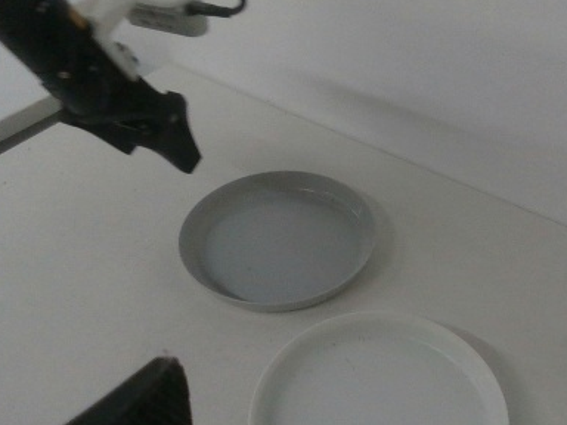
Distance of pixel 408,227 from camera < 60 in?
yep

Pixel 176,118 or pixel 511,171: which one is farther away from the camera? Tell me briefly.
Depth comparison of pixel 176,118 and pixel 511,171: the farther is pixel 511,171.

depth of pixel 399,74
(Unit: inches) Tell me briefly.
Pixel 399,74 sits 27.6 in from the camera.

